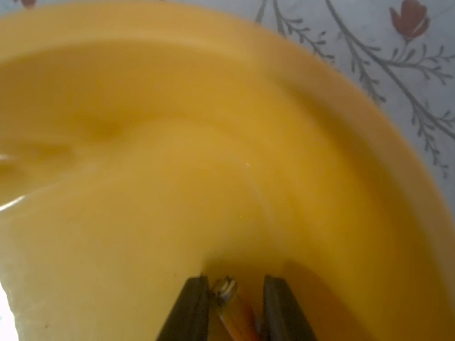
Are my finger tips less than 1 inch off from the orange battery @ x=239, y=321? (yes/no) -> yes
